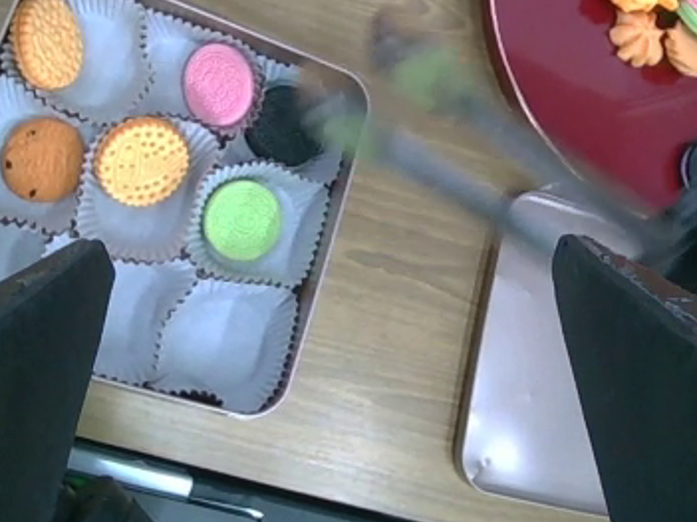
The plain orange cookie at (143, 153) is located 25 cm from the end effector's fingertips.
